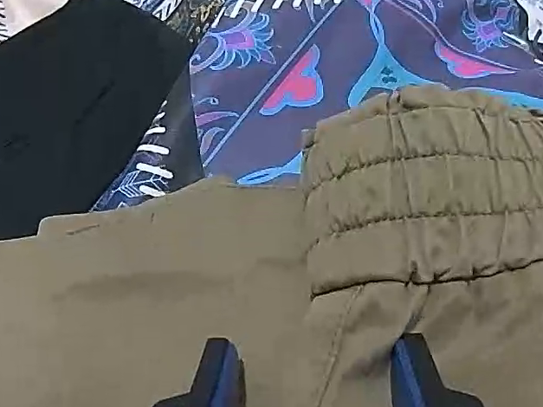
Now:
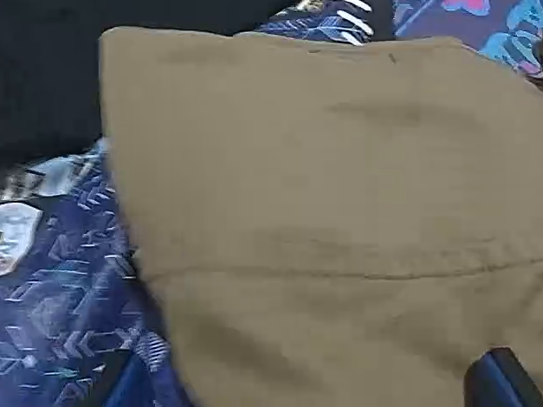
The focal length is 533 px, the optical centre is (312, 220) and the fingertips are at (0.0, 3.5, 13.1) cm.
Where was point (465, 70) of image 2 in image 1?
[207, 218]
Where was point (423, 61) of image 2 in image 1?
[152, 225]
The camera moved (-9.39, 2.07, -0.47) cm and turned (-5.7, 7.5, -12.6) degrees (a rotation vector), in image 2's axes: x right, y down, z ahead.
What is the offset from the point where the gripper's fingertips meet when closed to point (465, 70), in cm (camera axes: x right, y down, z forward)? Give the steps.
Match in image 1: (207, 218)
Lens distortion: large, but it has little effect on this depth
Corrected for the turn = (207, 218) rotated by (5.7, -7.5, 12.6) degrees = (141, 132)
Disparity in x = 141 − 465 = -324 px
Pixels from centre = 141 − 312 = -171 px
Depth = (focal length × move right − pixels from centre × move ahead) ÷ disparity = (533 × (-9.39) − (-171) × (-0.47)) ÷ (-324) = (-5004.87 − 80.37) ÷ (-324) = -5085.24 ÷ (-324) = 15.7 cm
Right of the camera ≈ 4.8 cm
Down from the camera ≈ -4.7 cm
Offset = (right, down, depth) − fingertips = (4.8, -4.7, 15.7) − (0.0, 3.5, 13.1) = (4.8, -8.2, 2.6) cm
Between the fingers? no
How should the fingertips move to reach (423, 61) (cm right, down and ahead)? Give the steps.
Match in image 1: (152, 225)
Lens distortion: small
Corrected for the turn = (152, 225) rotated by (5.7, -7.5, 12.6) degrees = (80, 126)
Disparity in x = 80 − 423 = -343 px
Pixels from centre = 80 − 312 = -232 px
Depth = (focal length × move right − pixels from centre × move ahead) ÷ disparity = (533 × (-9.39) − (-232) × (-0.47)) ÷ (-343) = (-5004.87 − 109.04) ÷ (-343) = -5113.91 ÷ (-343) = 14.9 cm
Right of the camera ≈ 3.2 cm
Down from the camera ≈ -4.7 cm
Offset = (right, down, depth) − fingertips = (3.2, -4.7, 14.9) − (0.0, 3.5, 13.1) = (3.2, -8.2, 1.8) cm
Between the fingers? no
